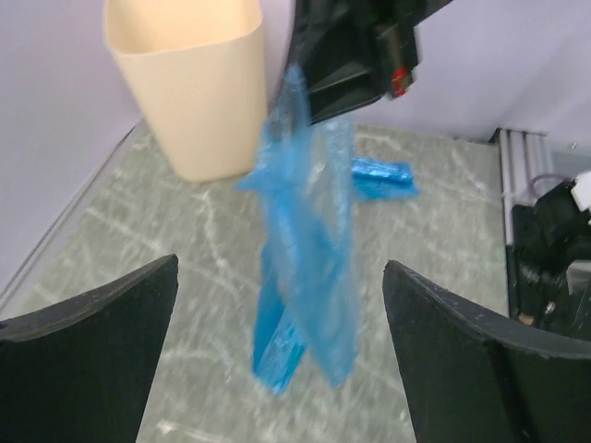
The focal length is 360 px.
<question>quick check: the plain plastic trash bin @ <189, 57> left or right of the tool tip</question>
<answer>left</answer>
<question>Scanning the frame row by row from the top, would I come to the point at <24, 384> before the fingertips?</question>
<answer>no</answer>
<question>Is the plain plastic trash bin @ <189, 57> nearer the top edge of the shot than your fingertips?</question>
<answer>yes</answer>
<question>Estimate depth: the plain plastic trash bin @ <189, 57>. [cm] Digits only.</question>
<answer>44.6</answer>
